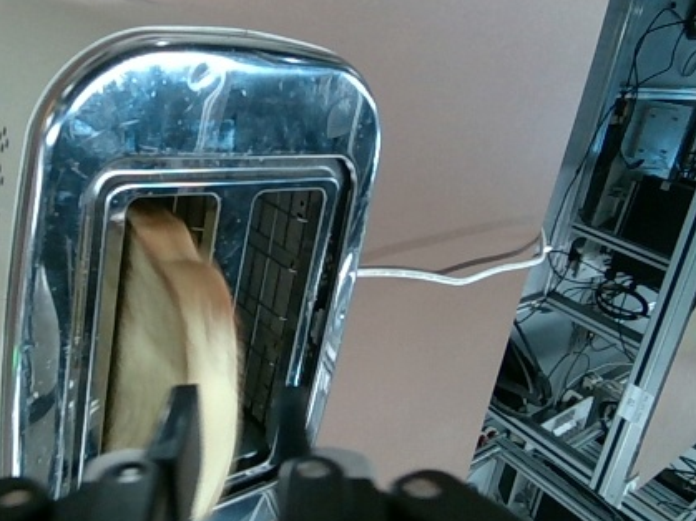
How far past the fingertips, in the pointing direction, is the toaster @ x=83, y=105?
Approx. 4.1 cm.
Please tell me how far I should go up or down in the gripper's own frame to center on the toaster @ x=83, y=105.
8.0 cm up.
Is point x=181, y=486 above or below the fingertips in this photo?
Below.
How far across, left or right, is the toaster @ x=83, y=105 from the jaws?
4.9 cm to the left.
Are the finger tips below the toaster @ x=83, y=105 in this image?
Yes.
